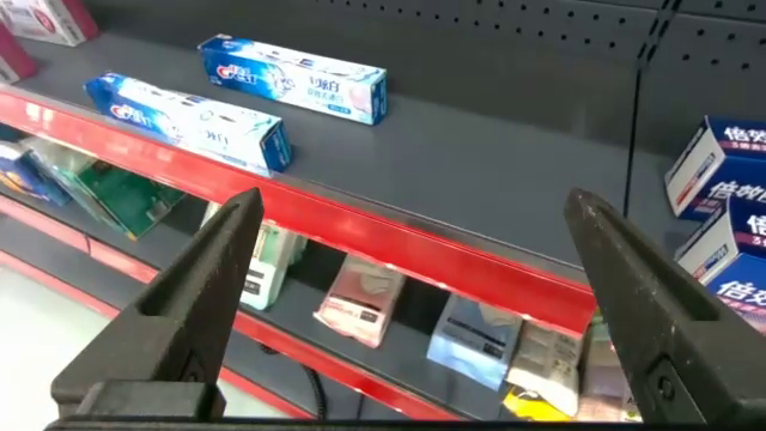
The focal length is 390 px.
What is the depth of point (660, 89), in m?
0.373
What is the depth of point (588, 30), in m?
0.403
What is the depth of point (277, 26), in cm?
50.6
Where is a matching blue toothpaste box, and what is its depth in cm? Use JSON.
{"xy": [716, 171], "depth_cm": 24.0}
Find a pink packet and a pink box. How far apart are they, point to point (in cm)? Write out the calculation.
Pink packet: pixel (354, 311), depth: about 63.1 cm
Pink box: pixel (54, 22), depth: about 48.6 cm
Difference across the image: about 54.1 cm
Depth difference = 63.1 - 48.6 = 14.5 cm
Distance = sqrt(difference across the image^2 + depth difference^2) = sqrt(54.1^2 + 14.5^2) = 56.0 cm
